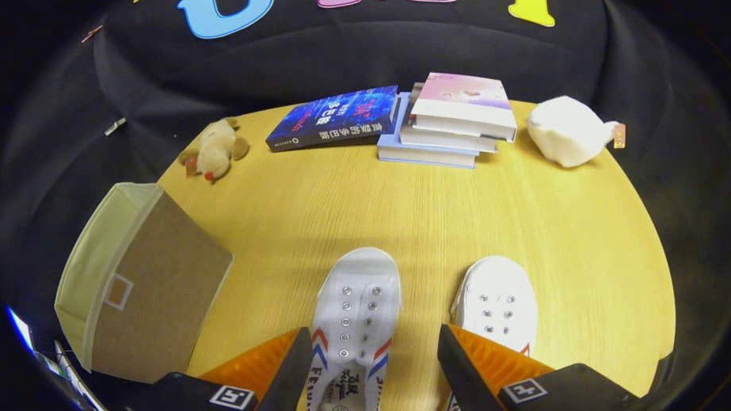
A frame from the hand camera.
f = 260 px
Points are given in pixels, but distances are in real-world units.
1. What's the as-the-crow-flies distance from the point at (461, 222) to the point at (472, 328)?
Roughly 16.7 cm in a straight line.
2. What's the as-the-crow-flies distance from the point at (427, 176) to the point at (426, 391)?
Roughly 33.9 cm in a straight line.
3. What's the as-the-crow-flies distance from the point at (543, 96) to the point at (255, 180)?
Roughly 83.3 cm in a straight line.
